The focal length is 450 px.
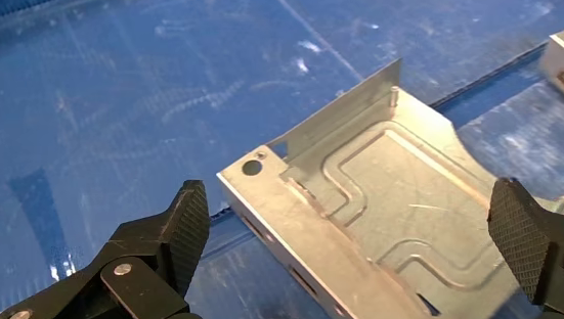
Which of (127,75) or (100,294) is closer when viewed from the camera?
(100,294)

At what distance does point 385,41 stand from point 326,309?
0.576ft

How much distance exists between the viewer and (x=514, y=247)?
13.0cm

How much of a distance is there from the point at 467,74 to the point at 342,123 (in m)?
0.087

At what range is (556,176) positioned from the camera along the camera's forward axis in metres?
0.194

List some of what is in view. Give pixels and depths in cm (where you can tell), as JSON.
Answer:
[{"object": "box", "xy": [42, 123], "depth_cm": 26.9}, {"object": "silvery bracket", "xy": [367, 237]}]

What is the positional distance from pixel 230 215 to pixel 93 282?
10.2 centimetres

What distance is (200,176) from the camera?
227mm

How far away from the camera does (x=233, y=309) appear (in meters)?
0.179

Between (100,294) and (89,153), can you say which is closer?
(100,294)

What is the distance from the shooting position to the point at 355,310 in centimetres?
14.2

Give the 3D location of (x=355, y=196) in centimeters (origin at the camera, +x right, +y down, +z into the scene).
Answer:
(3.3, 1.7, 19.5)

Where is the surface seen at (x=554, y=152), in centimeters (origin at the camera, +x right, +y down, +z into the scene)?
(13.1, -0.3, 20.3)

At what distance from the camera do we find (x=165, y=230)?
12.7 centimetres

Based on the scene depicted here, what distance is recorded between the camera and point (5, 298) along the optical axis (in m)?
0.198

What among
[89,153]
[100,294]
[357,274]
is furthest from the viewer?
[89,153]

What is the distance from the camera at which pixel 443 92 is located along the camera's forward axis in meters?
0.238

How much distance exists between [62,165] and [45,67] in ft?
0.295
